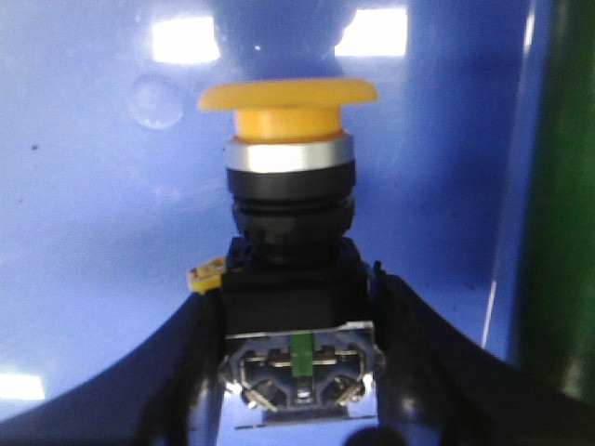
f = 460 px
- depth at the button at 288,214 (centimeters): 10.0
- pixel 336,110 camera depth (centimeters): 10.0
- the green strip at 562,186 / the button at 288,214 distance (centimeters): 5.8
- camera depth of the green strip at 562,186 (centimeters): 9.7
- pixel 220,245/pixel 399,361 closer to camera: pixel 399,361
